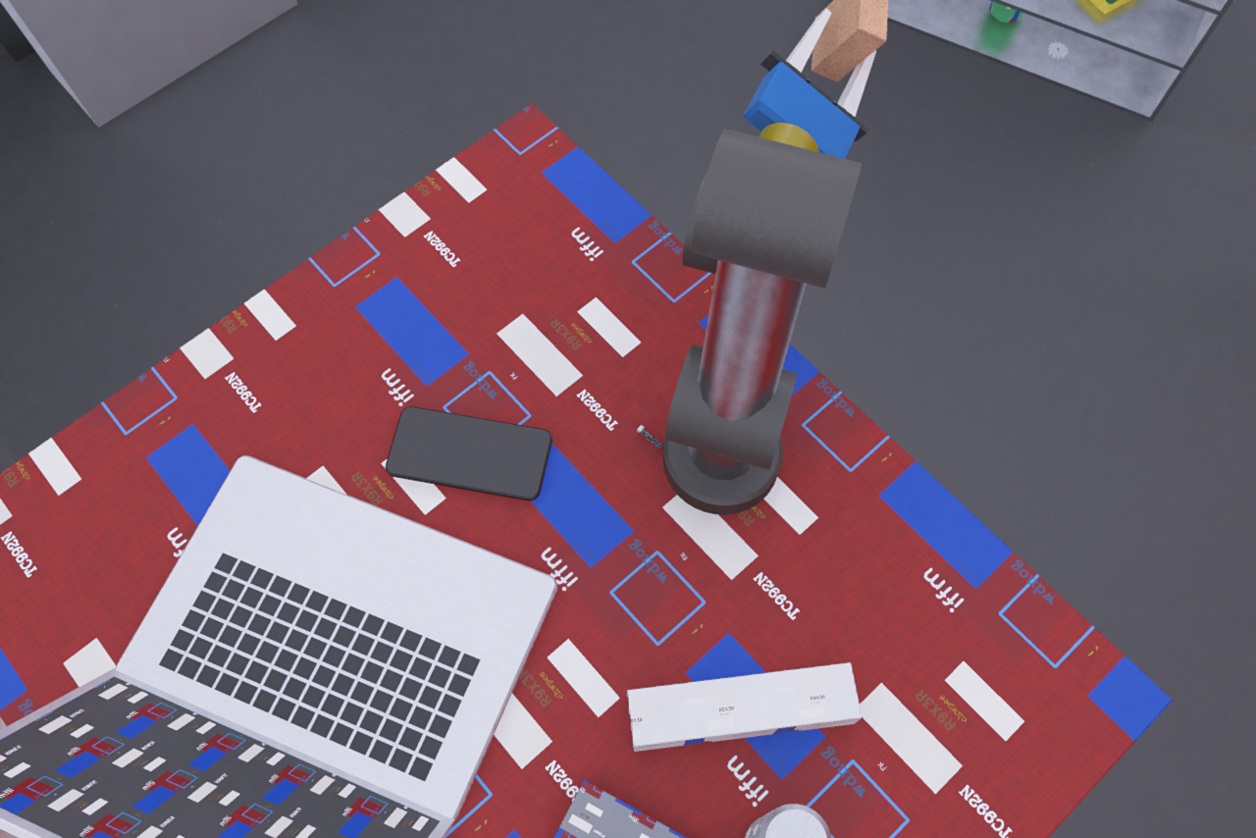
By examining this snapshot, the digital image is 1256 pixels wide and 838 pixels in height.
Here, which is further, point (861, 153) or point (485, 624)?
point (861, 153)

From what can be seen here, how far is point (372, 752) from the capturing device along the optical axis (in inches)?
36.28

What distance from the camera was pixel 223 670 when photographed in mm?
951

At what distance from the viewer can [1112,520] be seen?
183.0cm

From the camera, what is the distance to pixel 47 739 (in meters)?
0.836

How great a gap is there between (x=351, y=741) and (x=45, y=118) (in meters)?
1.816

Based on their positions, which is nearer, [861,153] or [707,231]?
[707,231]

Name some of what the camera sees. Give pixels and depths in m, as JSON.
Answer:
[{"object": "phone", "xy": [469, 453], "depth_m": 1.035}]

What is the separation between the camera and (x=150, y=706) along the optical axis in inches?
36.12

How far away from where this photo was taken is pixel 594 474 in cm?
103.5

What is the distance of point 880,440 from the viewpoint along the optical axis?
41.18 inches

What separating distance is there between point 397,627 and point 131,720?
0.226m

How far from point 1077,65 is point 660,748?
6.104 feet

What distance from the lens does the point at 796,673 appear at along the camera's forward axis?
0.919 m

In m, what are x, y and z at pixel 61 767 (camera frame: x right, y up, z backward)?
(-0.427, -0.263, -0.810)

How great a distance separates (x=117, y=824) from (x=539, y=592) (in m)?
0.376

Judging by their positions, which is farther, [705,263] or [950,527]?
[950,527]

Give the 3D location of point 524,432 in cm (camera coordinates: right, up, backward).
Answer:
(-10.0, -1.3, -104.4)
